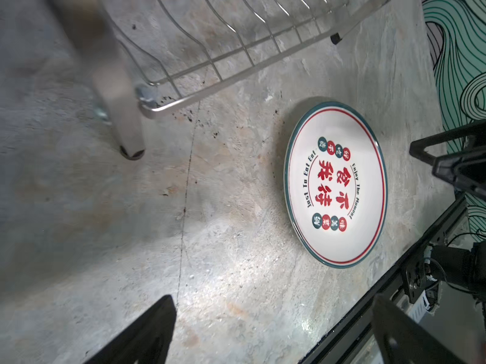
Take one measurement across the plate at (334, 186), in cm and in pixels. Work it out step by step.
Actual size ≈ 19.6 cm
Edges: (333, 103), (337, 267)
Apparent size = √((337 − 333)² + (267 − 103)²) = 164 px
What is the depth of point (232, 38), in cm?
21.5
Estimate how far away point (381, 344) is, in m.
0.086
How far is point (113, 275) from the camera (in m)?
0.150
